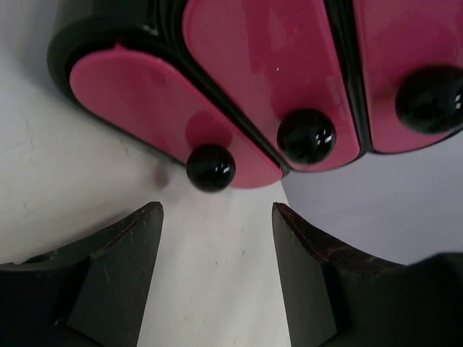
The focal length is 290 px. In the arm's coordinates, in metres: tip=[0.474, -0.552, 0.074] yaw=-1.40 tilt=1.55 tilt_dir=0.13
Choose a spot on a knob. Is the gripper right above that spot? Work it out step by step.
Knob: at (306, 137)
Spot straight below the gripper: (151, 225)
Error right in the picture ≈ -0.003 m
Error up in the picture ≈ 0.024 m
Picture right, in the arm's axes = (cos(yaw), sin(yaw)) = (cos(-1.40), sin(-1.40)) = (0.170, -0.985)
Picture up, in the arm's axes = (-sin(yaw), cos(yaw)) = (0.985, 0.170)
Move = error right × picture right + error up × picture up = -0.003 × (0.170, -0.985) + 0.024 × (0.985, 0.170) = (0.023, 0.007) m
New position = tip + move = (0.474, -0.552) + (0.023, 0.007) = (0.497, -0.545) m
Length of the move = √(0.023² + 0.007²) = 0.024 m
Lined up (within 0.02 m)? 0.024 ≥ 0.02, so no
